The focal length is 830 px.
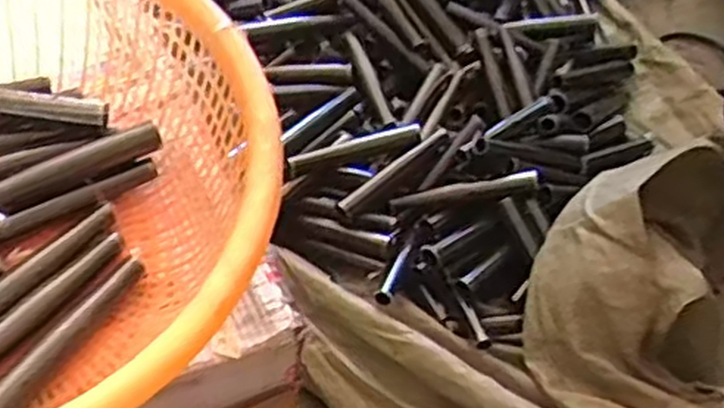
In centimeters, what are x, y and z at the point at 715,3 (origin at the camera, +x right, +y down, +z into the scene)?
(46.2, -27.0, 124.3)

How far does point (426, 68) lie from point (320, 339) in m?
0.363

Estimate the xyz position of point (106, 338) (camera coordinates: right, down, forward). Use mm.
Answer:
(-165, 87, 515)

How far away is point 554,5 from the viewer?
112.9cm

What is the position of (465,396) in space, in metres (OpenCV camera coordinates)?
(0.090, 0.177, 0.793)

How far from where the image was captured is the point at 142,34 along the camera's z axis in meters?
0.570

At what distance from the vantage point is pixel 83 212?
0.546 metres

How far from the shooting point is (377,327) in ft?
2.701

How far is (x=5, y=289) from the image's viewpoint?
0.502 m

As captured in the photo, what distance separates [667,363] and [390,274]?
0.262m

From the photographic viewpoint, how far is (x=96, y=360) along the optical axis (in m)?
0.502

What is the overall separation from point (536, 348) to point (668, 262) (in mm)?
141

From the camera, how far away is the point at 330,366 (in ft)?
2.602

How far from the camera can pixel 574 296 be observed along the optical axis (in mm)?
836

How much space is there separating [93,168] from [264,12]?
20.46 inches

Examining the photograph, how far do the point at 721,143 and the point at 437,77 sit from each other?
31.0cm

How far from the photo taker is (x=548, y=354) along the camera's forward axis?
848mm

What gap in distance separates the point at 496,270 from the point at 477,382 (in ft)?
0.500
